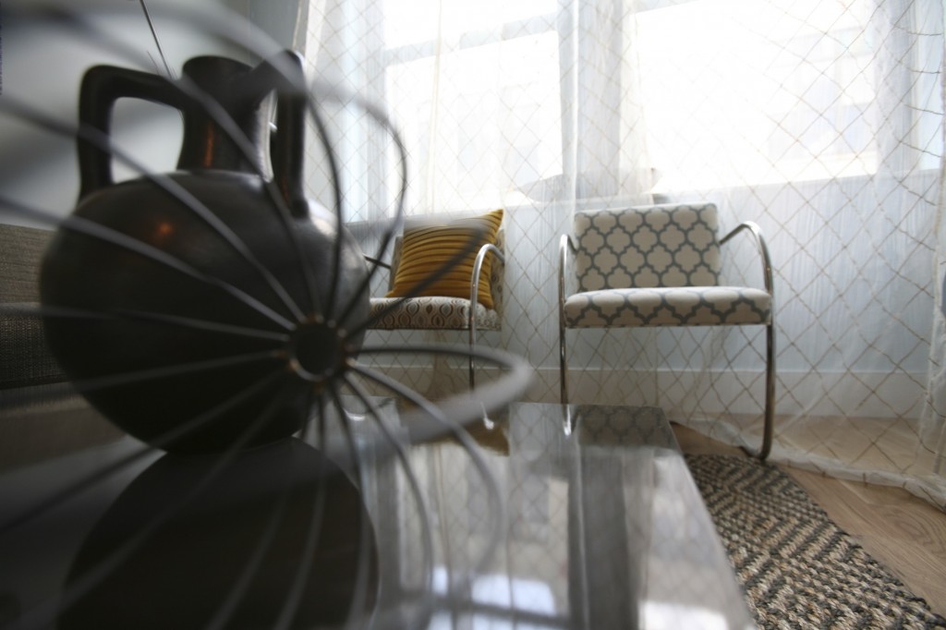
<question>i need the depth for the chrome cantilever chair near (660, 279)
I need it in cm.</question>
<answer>163.7 centimeters</answer>
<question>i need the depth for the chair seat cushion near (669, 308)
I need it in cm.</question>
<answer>124.5 centimeters</answer>
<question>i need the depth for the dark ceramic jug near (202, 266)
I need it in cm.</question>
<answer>52.5 centimeters</answer>
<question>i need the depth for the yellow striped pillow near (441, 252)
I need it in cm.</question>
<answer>173.4 centimeters</answer>
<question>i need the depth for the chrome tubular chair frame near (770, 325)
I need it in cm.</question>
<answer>124.3 centimeters</answer>
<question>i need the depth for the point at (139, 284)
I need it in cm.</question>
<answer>52.2 centimeters</answer>
